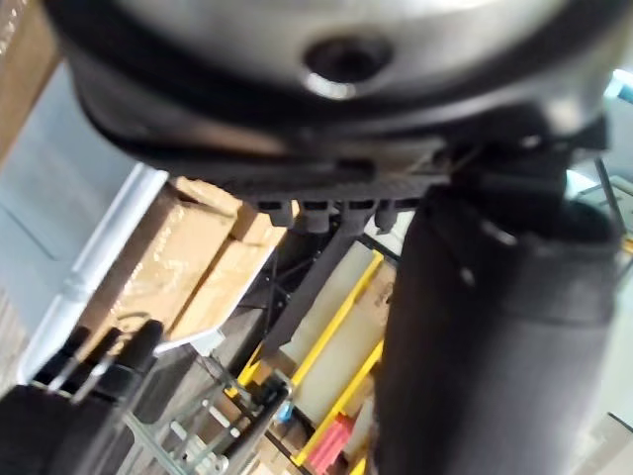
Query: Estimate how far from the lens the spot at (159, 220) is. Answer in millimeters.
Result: The camera is 392 mm from the spot at (159, 220).
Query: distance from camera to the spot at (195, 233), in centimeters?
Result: I'd estimate 45.3 cm.
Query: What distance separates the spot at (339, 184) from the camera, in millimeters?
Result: Close to 64 mm.
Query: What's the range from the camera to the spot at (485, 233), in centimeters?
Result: Somewhere near 4.7 cm.
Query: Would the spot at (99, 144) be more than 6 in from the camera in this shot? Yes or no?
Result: yes
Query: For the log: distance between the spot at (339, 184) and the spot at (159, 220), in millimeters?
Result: Roughly 401 mm.
